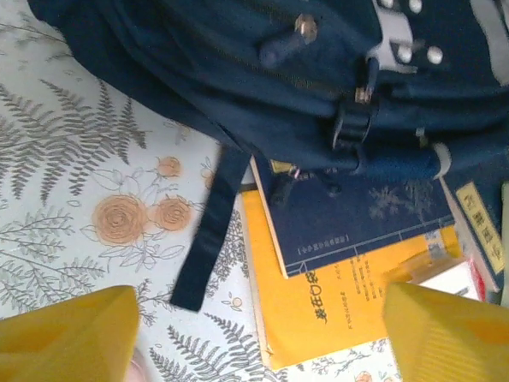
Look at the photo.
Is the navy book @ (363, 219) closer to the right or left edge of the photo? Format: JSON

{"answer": "right"}

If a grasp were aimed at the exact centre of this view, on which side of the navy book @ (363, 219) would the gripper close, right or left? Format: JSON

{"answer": "left"}

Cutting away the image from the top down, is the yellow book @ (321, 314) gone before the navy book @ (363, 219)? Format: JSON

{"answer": "no"}

